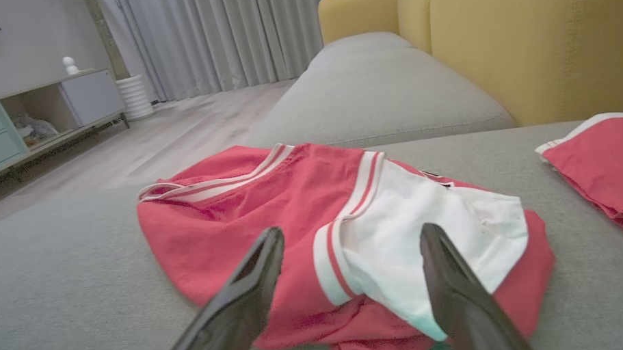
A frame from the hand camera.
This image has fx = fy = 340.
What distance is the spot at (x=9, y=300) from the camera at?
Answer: 30.9 centimetres
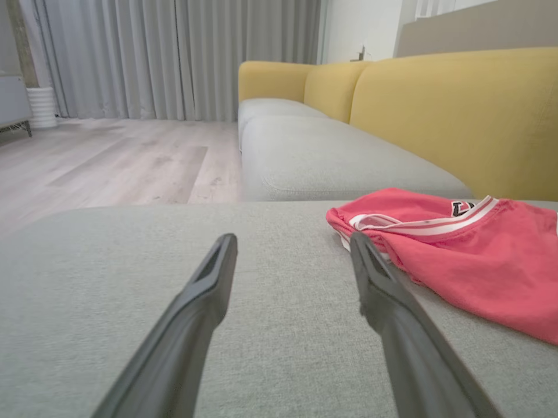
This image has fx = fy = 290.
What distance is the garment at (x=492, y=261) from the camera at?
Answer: 24.0 centimetres
